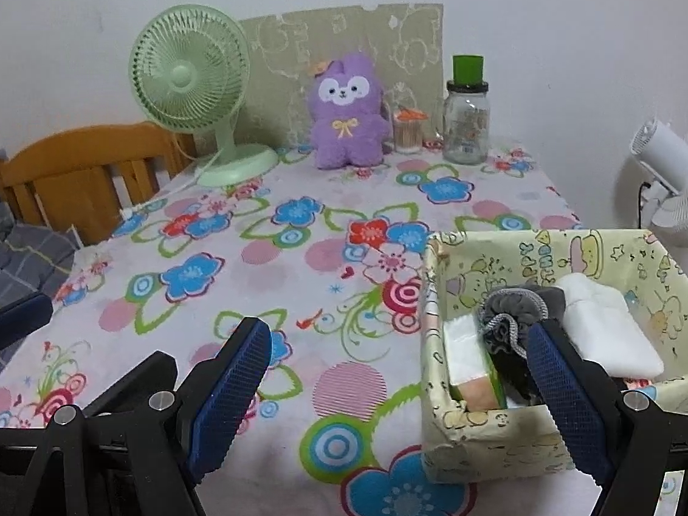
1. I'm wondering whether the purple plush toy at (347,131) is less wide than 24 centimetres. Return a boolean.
True
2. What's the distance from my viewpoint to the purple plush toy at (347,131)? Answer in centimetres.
About 61.5 centimetres.
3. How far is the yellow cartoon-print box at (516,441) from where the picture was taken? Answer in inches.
About 5.7 inches.
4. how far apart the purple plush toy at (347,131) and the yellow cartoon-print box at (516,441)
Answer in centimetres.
About 55.2 centimetres.
